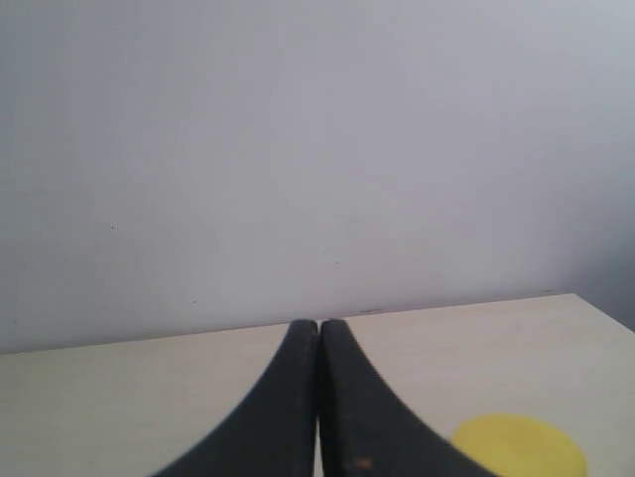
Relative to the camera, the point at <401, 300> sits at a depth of 74.2 cm.
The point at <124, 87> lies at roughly 59.5 cm from the camera.
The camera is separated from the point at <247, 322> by 72.3 cm.
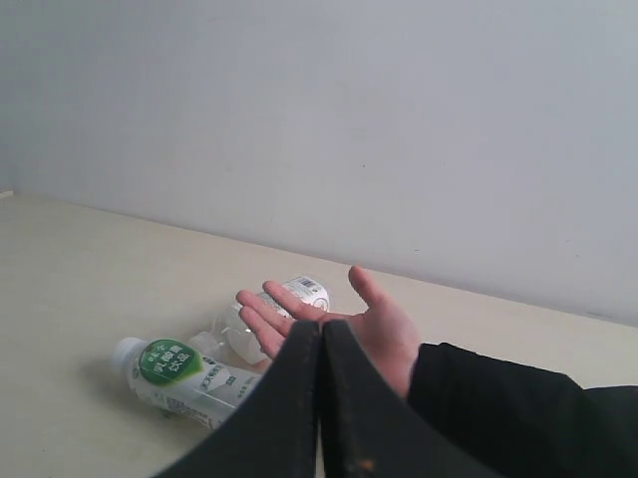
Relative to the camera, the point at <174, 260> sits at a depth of 77.5 cm.
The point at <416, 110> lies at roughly 65.3 cm from the camera.
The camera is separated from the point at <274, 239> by 82.9 cm.
